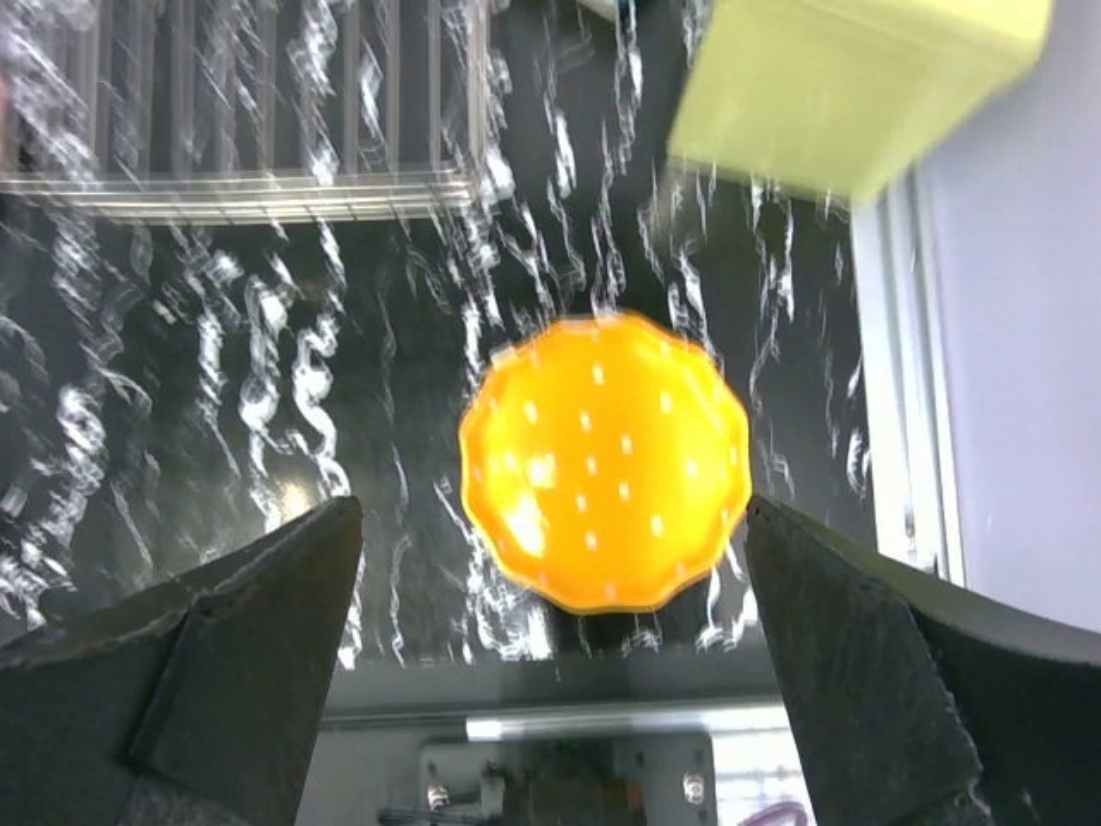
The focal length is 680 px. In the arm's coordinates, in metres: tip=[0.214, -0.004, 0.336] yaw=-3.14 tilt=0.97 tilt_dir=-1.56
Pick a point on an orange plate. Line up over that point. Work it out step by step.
Orange plate: pixel (606, 462)
Going straight down, the gripper lands at: (560, 494)
Offset right in the image: about 0.031 m
Offset up in the image: about 0.021 m
Image right, in the arm's axes = (cos(yaw), sin(yaw)) = (cos(-3.14), sin(-3.14)) = (-1.000, -0.002)
Image up, in the arm's axes = (-sin(yaw), cos(yaw)) = (0.002, -1.000)
Move = offset right * image right + offset up * image up = 0.031 * (-1.000, -0.002) + 0.021 * (0.002, -1.000) = (-0.031, -0.021) m
Goal = tip + move = (0.214, -0.004) + (-0.031, -0.021) = (0.183, -0.025) m
Length of the move = sqrt((-0.031)^2 + (-0.021)^2) = 0.037 m
Lined up to begin with (within 0.02 m)? 0.037 >= 0.02, so no
